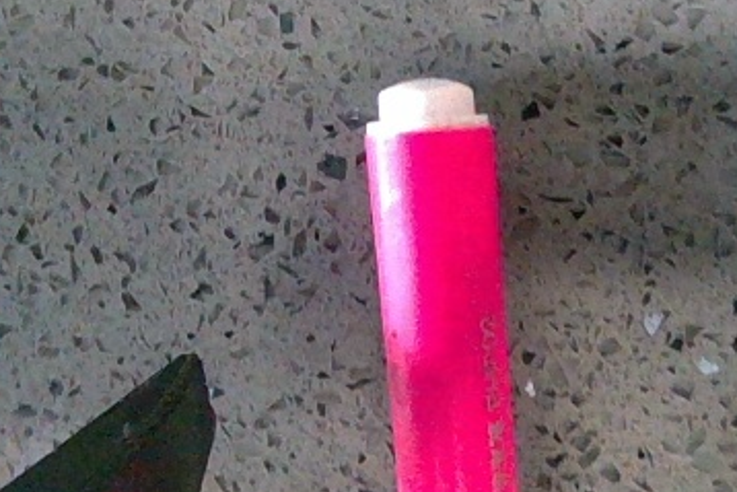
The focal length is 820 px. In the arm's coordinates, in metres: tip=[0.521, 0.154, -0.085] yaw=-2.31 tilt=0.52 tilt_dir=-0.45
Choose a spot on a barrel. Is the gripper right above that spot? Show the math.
Barrel: at (445, 414)
Where the gripper would land: (528, 383)
Error right in the image ≈ -0.009 m
Error up in the image ≈ -0.003 m
Image right, in the arm's axes = (cos(yaw), sin(yaw)) = (cos(-2.31), sin(-2.31)) = (-0.674, -0.739)
Image up, in the arm's axes = (-sin(yaw), cos(yaw)) = (0.739, -0.674)
Move = error right × image right + error up × image up = -0.009 × (-0.674, -0.739) + (-0.003) × (0.739, -0.674) = (0.004, 0.009) m
New position = tip + move = (0.521, 0.154) + (0.004, 0.009) = (0.525, 0.163) m
Length of the move = √(0.004² + 0.009²) = 0.010 m
Lined up (within 0.02 m)? 0.010 < 0.02, so yes
